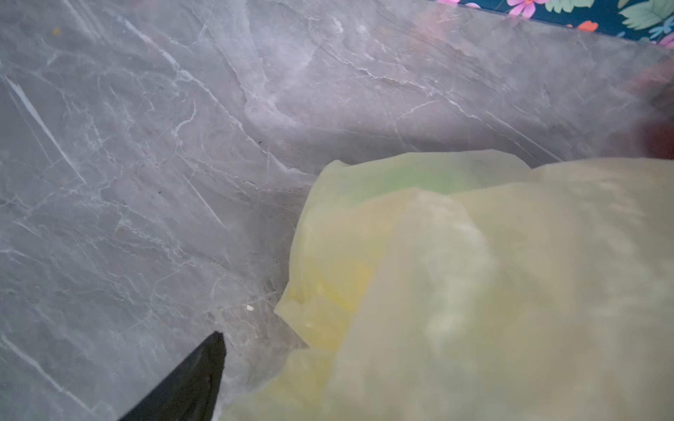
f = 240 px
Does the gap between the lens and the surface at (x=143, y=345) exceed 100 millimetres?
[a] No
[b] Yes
[b] Yes
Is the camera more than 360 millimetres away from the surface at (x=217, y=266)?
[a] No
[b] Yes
[a] No
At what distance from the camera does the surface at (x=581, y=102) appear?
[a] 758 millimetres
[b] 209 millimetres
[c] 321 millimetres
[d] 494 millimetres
[c] 321 millimetres
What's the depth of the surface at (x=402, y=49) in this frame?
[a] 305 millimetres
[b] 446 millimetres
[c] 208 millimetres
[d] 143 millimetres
[a] 305 millimetres
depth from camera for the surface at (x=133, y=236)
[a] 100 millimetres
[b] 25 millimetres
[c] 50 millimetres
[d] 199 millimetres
[d] 199 millimetres
